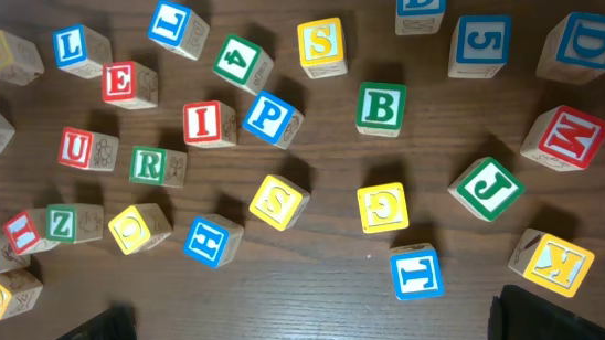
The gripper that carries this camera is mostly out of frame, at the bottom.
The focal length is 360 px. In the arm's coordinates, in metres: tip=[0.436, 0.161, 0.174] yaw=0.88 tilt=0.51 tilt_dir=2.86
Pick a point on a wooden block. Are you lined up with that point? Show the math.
Wooden block: at (552, 263)
Going straight down, the gripper lands at: (358, 253)
Error right in the picture ≈ 0.119 m
Error up in the picture ≈ 0.000 m
Picture right, in the arm's axes = (cos(yaw), sin(yaw)) = (cos(0.88), sin(0.88)) = (0.637, 0.771)
Picture up, in the arm's axes = (-sin(yaw), cos(yaw)) = (-0.771, 0.637)
Move = error right × picture right + error up × picture up = 0.119 × (0.637, 0.771) + 0.000 × (-0.771, 0.637) = (0.076, 0.092) m
New position = tip + move = (0.436, 0.161) + (0.076, 0.092) = (0.512, 0.253) m
Length of the move = √(0.076² + 0.092²) = 0.119 m
Lined up (within 0.02 m)? 0.119 ≥ 0.02, so no
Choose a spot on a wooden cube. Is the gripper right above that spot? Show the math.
Wooden cube: at (243, 66)
Going straight down, the gripper lands at: (358, 253)
Error right in the picture ≈ -0.078 m
Error up in the picture ≈ 0.134 m
Picture right, in the arm's axes = (cos(yaw), sin(yaw)) = (cos(0.88), sin(0.88)) = (0.637, 0.771)
Picture up, in the arm's axes = (-sin(yaw), cos(yaw)) = (-0.771, 0.637)
Move = error right × picture right + error up × picture up = -0.078 × (0.637, 0.771) + 0.134 × (-0.771, 0.637) = (-0.153, 0.025) m
New position = tip + move = (0.436, 0.161) + (-0.153, 0.025) = (0.283, 0.186) m
Length of the move = √((-0.153)² + 0.025²) = 0.155 m
Lined up (within 0.02 m)? 0.155 ≥ 0.02, so no
